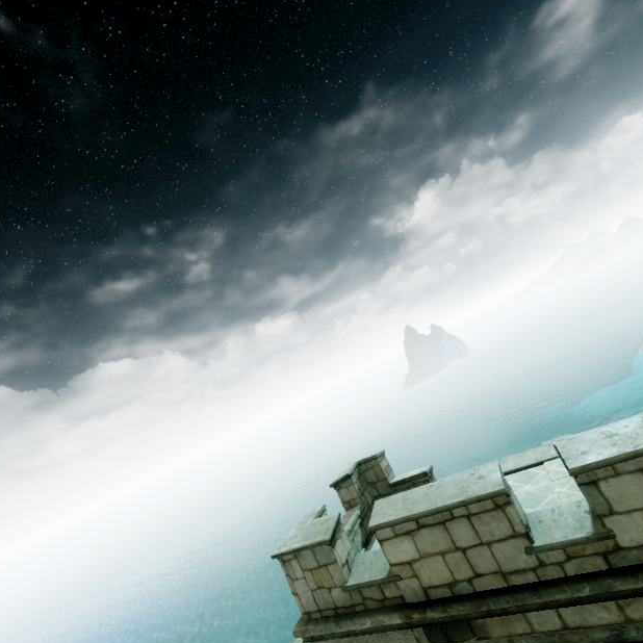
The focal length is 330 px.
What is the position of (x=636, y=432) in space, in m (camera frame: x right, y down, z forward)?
(3.91, 1.39, 4.11)

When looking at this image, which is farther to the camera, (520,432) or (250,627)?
(520,432)

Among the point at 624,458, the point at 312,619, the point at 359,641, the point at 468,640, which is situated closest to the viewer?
the point at 624,458

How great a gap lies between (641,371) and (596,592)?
268 ft

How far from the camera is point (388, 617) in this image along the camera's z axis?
513cm

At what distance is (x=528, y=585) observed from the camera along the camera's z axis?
4.39 m

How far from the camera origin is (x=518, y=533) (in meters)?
4.46

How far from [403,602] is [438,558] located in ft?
3.44

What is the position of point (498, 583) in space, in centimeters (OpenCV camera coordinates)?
(247, 364, 458)

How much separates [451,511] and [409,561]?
3.67 ft

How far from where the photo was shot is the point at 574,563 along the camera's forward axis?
4.19m

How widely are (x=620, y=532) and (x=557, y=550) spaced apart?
760mm

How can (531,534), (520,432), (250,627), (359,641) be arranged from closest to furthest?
(531,534) → (359,641) → (250,627) → (520,432)

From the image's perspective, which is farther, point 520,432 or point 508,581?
point 520,432

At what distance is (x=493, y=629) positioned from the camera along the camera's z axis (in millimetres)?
4623

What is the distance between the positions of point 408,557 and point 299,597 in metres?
2.40

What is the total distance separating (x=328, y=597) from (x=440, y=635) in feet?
6.10

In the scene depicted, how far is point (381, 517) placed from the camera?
5.37 metres

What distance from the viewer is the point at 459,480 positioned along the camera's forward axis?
5137 mm

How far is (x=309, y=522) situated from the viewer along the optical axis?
6.47 meters

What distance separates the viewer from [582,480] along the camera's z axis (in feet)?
13.6

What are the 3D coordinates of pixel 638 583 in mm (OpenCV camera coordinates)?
(3686, 3052, 3827)
